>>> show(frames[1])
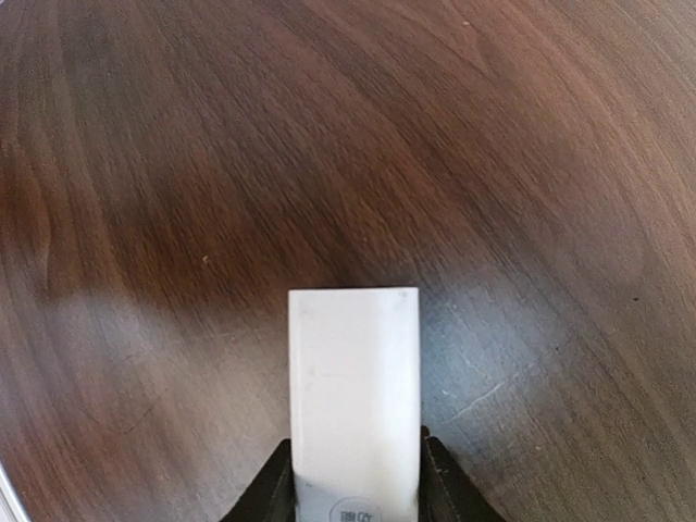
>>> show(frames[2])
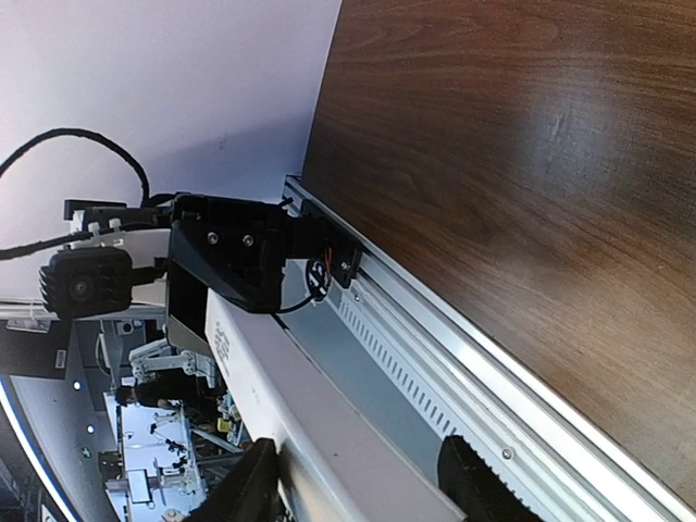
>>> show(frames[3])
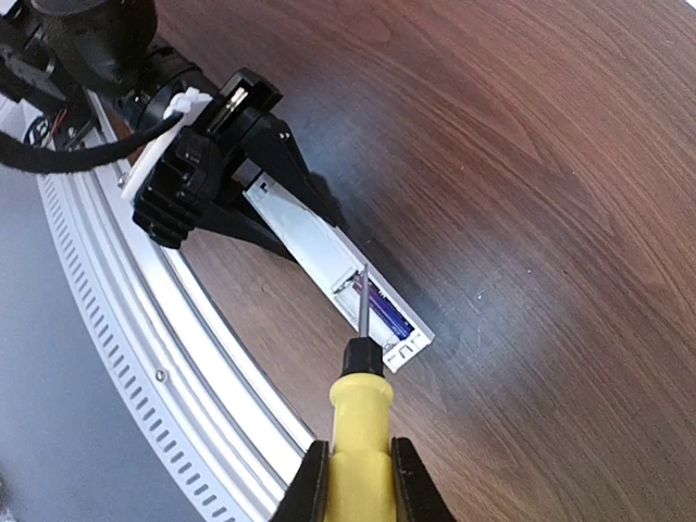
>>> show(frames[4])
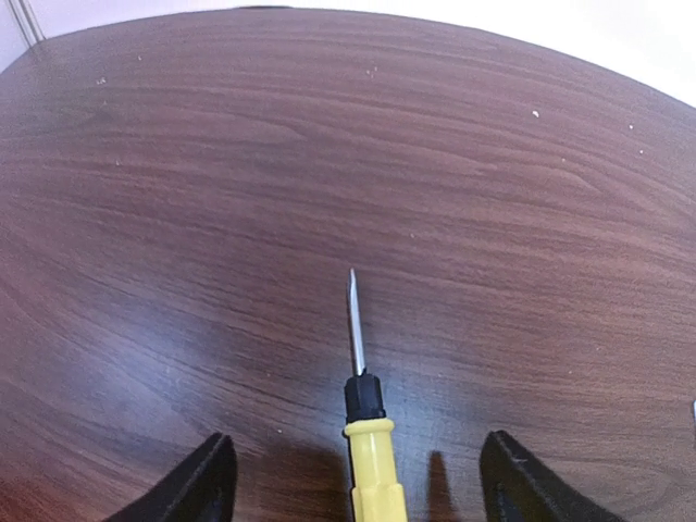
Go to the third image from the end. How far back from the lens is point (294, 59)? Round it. 23 inches
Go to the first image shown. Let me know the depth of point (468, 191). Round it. 4 inches
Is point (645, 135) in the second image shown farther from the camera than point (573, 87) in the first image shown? Yes
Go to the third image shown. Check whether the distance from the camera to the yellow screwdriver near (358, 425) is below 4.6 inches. Yes
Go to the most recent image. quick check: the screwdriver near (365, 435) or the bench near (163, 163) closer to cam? The screwdriver
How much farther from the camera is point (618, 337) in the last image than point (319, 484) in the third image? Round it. 4 inches
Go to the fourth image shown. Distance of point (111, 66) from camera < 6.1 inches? No
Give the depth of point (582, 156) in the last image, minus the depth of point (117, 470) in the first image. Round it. 5 inches
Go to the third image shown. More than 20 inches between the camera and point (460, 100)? No
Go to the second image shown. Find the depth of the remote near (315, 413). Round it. 4 inches
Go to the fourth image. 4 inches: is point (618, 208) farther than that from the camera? Yes
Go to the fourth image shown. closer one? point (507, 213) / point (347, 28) Point (507, 213)
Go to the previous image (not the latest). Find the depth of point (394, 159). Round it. 11 inches
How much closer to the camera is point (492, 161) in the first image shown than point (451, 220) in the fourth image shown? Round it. 3 inches
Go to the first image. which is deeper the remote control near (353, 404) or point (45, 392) Point (45, 392)
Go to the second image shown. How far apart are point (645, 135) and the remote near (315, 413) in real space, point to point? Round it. 10 inches
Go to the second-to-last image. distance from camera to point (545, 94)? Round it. 11 inches
